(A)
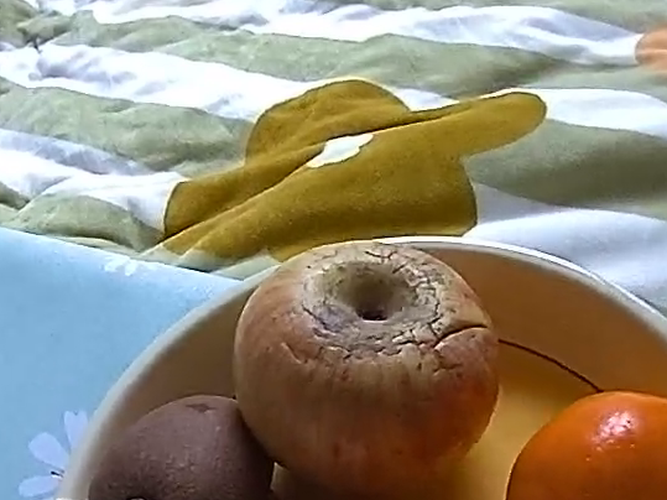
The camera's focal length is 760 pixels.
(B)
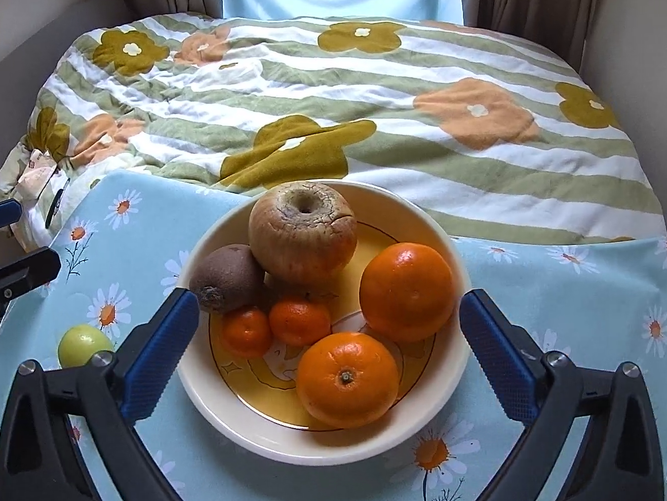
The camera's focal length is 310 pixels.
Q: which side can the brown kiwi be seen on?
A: Left
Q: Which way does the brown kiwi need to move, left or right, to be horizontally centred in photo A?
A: Right
